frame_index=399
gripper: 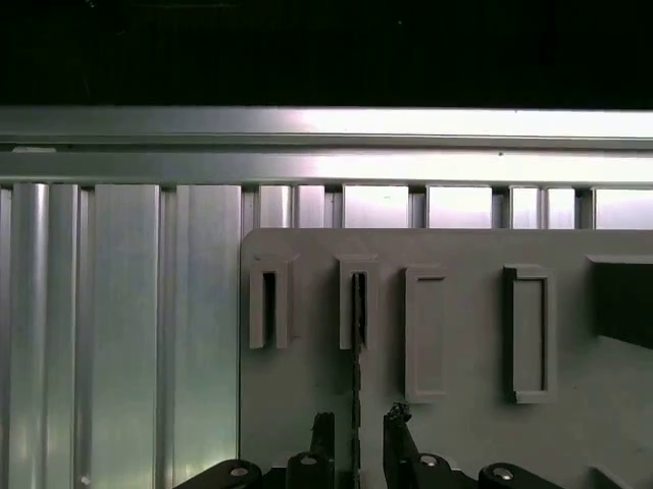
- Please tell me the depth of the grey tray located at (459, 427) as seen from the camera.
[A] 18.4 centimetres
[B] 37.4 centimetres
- [A]
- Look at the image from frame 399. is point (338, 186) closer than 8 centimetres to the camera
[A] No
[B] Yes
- [A]
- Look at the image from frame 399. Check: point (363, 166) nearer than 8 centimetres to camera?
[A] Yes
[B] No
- [B]
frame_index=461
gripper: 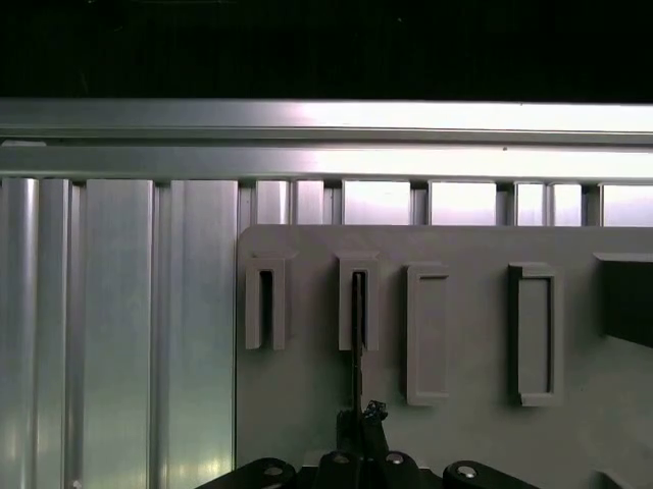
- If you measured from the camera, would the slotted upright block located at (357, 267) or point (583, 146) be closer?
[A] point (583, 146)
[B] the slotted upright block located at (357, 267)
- [B]
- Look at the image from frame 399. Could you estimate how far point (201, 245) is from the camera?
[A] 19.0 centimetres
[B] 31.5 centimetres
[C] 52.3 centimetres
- [A]
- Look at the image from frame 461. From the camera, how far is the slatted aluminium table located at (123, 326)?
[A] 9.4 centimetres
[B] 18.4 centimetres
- [B]
